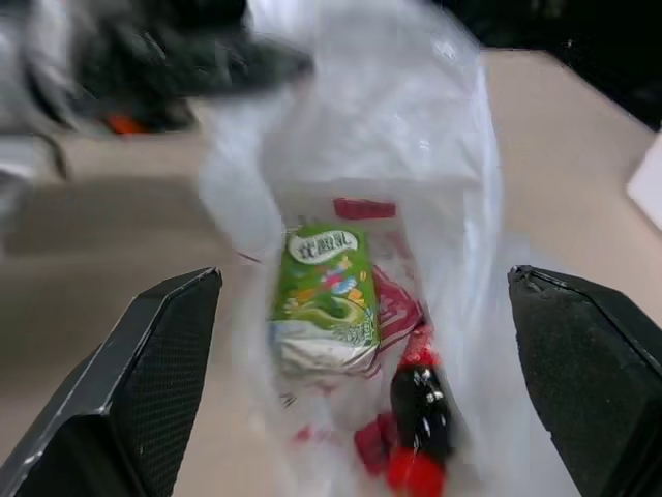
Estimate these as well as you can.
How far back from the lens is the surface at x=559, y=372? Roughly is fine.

about 8 cm

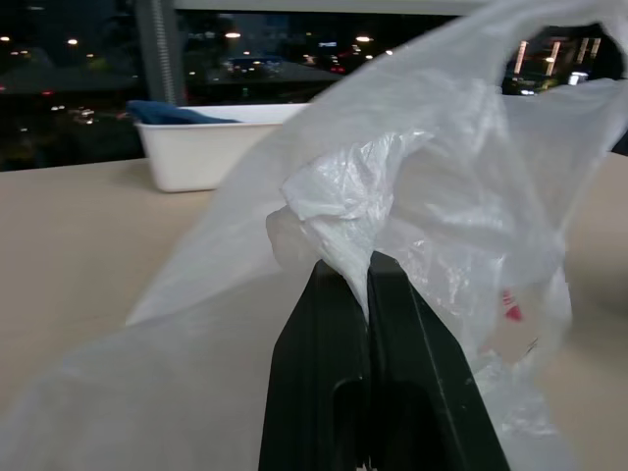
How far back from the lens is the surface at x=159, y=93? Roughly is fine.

about 82 cm

